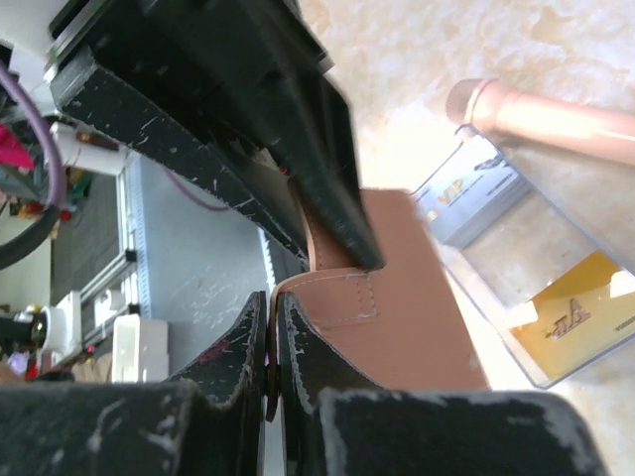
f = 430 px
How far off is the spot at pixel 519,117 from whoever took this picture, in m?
Its depth is about 0.363 m.
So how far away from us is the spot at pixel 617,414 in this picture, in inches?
Its depth is about 12.8 in.
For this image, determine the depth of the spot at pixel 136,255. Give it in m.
Somewhere near 0.882 m.
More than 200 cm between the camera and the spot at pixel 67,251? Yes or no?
Yes.
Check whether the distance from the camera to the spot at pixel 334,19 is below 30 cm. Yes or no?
No.
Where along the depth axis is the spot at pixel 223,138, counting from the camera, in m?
Approximately 0.148 m.
